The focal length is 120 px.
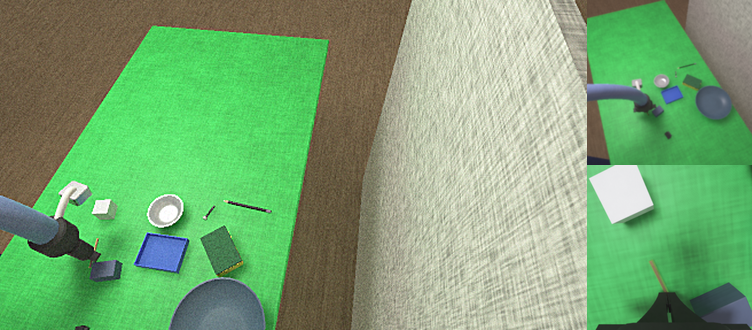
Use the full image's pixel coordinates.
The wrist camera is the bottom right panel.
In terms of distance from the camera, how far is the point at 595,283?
135mm

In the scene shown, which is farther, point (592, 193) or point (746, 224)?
point (746, 224)

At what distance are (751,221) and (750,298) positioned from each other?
0.299ft

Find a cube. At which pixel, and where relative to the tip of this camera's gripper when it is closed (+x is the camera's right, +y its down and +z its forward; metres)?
(622,192), offset (-0.031, -0.094, -0.053)

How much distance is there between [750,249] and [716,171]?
0.293 ft

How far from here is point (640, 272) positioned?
138 mm

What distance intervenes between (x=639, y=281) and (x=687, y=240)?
0.235 feet

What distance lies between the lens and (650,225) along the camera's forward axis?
12.8cm

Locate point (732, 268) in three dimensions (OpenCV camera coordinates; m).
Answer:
(0.071, 0.024, 0.150)

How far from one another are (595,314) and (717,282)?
15.2 cm

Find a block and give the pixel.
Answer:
(724,306)

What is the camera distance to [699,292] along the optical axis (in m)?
0.152

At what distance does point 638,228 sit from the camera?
5.02 inches

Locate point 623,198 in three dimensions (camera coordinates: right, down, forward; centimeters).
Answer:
(-3.4, -3.6, 8.8)

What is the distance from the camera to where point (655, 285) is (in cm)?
14.4

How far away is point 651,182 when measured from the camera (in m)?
0.120

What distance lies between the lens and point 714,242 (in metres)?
0.140
